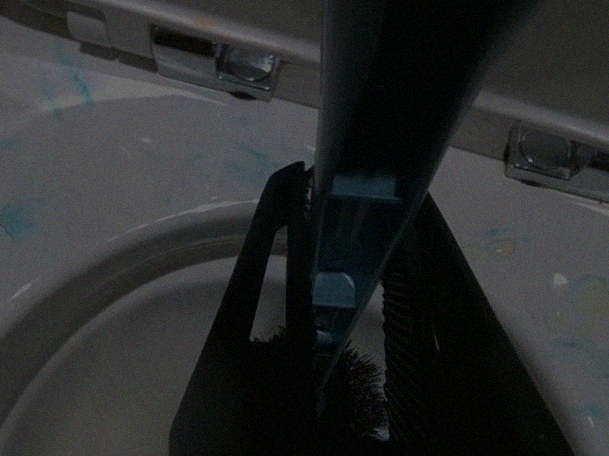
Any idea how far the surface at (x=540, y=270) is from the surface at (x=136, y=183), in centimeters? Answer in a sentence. In the real scene, the surface at (x=540, y=270) and the surface at (x=136, y=183) are separated by 18.9 centimeters, point to point.
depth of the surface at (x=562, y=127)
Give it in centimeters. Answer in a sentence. The distance from the camera to the surface at (x=562, y=127) is 22.5 centimeters.
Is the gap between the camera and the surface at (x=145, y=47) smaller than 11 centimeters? no
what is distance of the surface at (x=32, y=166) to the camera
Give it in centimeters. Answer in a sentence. Along the camera's viewing axis, the surface at (x=32, y=166) is 24.6 centimeters out.
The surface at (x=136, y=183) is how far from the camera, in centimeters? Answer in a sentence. The estimated depth of the surface at (x=136, y=183) from the camera is 24.8 centimeters.
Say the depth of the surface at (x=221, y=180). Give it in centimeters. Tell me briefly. The surface at (x=221, y=180) is at a depth of 25.2 centimeters.
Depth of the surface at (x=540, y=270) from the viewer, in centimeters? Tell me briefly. The depth of the surface at (x=540, y=270) is 25.0 centimeters.
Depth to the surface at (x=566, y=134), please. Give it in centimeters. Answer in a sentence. In camera coordinates, the surface at (x=566, y=134) has a depth of 22.8 centimeters.
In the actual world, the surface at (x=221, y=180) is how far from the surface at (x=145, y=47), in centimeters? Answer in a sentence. The Euclidean distance from the surface at (x=221, y=180) to the surface at (x=145, y=47) measures 7.1 centimeters.
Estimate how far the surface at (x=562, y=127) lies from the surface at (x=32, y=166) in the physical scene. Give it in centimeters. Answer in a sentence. The estimated distance from the surface at (x=562, y=127) to the surface at (x=32, y=166) is 23.4 centimeters.
